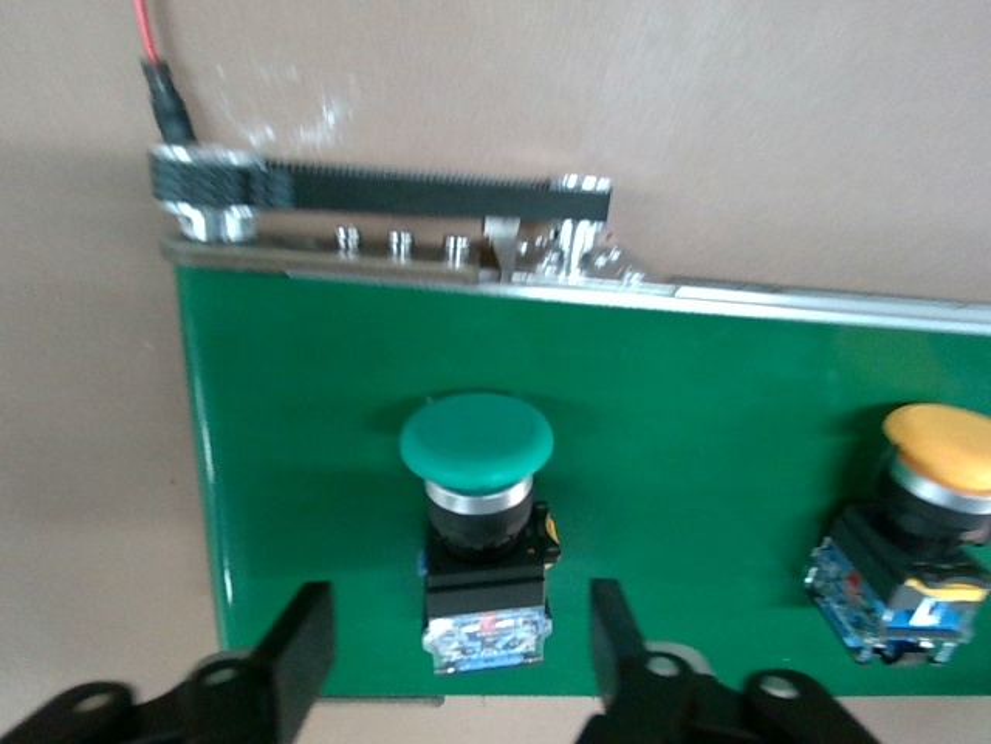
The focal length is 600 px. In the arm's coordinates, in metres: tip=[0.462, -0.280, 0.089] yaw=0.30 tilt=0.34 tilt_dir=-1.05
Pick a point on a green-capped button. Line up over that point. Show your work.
Green-capped button: at (479, 520)
Spot straight below the gripper: (462, 601)
Gap right in the image: about 0.006 m
Gap up in the image: about 0.023 m
Image right, in the arm's axes = (cos(yaw), sin(yaw)) = (cos(0.30), sin(0.30)) = (0.955, 0.296)
Image up, in the arm's axes = (-sin(yaw), cos(yaw)) = (-0.296, 0.955)
Move = gap right * image right + gap up * image up = 0.006 * (0.955, 0.296) + 0.023 * (-0.296, 0.955) = (-0.001, 0.024) m
Goal = tip + move = (0.462, -0.280) + (-0.001, 0.024) = (0.461, -0.256) m
Distance to move = sqrt((-0.001)^2 + 0.024^2) = 0.024 m
Lined up before the move (within 0.02 m)? 0.024 >= 0.02, so no
